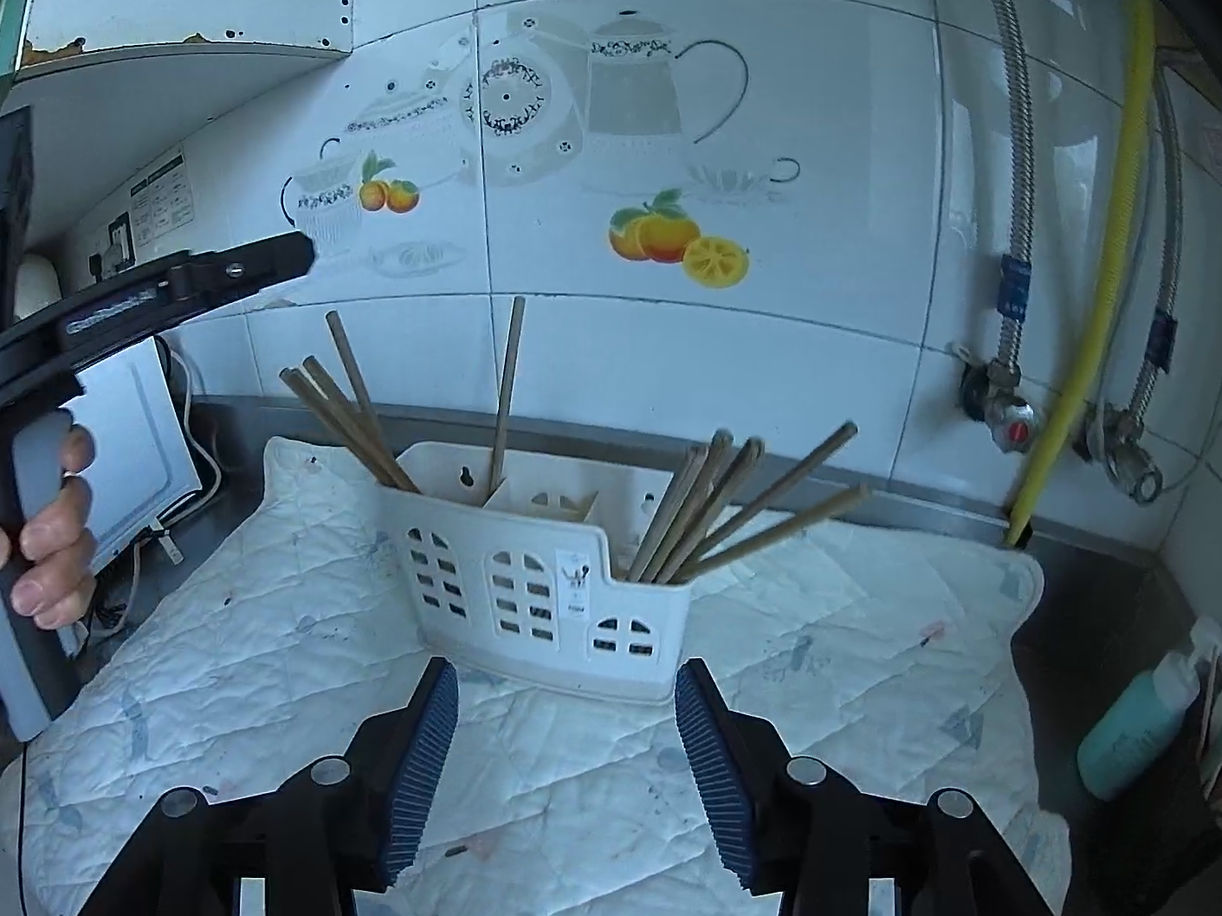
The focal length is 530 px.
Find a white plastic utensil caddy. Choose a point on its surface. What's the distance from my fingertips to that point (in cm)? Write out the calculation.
Where the fingertips would meet: pixel (566, 684), depth ≈ 12.9 cm
White plastic utensil caddy: pixel (518, 590), depth ≈ 31.3 cm
Forward = object depth - fingertip depth = 31.3 - 12.9 = 18.4 cm
Right of the fingertips ≈ -2.7 cm
Down from the fingertips ≈ -0.5 cm
Distance = √(forward² + right² + down²) = √(18.4² + (-2.7)² + (-0.5)²) = 18.6 cm
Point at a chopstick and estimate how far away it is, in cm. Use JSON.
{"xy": [845, 500], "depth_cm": 18.2}
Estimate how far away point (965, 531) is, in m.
0.326
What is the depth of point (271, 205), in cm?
40.4
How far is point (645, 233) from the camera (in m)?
0.327
